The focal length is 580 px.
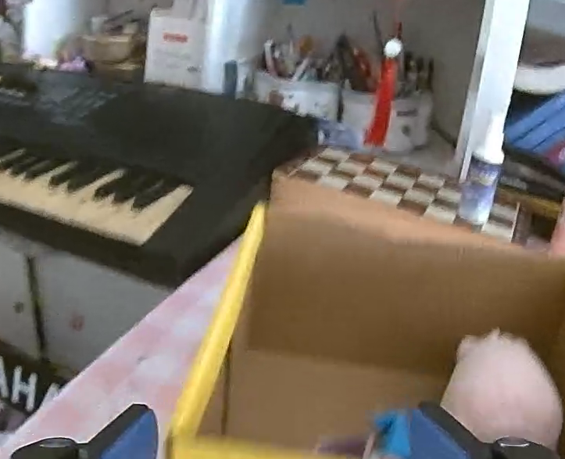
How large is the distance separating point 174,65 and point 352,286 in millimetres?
622

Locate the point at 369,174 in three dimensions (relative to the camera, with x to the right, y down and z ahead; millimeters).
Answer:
(100, -63, 666)

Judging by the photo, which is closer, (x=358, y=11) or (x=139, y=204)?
(x=139, y=204)

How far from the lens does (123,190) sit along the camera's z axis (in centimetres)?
62.3

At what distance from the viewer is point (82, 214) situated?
0.57 m

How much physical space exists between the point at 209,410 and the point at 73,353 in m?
1.08

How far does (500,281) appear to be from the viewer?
0.38m

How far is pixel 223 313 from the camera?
10.52 inches

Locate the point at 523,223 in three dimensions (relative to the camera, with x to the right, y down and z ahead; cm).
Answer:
(26.1, -1.0, 59.7)

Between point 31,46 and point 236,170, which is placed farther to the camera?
point 31,46

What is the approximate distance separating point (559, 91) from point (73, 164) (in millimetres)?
622

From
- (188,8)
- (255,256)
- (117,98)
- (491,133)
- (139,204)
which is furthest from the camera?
(188,8)

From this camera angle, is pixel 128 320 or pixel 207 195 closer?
pixel 207 195

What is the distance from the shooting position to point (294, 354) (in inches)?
16.67

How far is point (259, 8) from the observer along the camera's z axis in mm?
931

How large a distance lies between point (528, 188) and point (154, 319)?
1.631 feet

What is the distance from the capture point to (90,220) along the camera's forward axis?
1.850 feet

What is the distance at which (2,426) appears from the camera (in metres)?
0.95

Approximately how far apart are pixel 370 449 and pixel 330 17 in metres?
0.81

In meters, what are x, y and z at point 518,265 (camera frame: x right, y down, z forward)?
(0.159, 0.023, 0.371)

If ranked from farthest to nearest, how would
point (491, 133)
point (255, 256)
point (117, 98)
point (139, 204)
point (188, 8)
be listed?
point (188, 8) → point (117, 98) → point (139, 204) → point (491, 133) → point (255, 256)

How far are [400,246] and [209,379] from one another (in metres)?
0.18

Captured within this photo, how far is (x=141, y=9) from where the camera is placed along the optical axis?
1095 mm
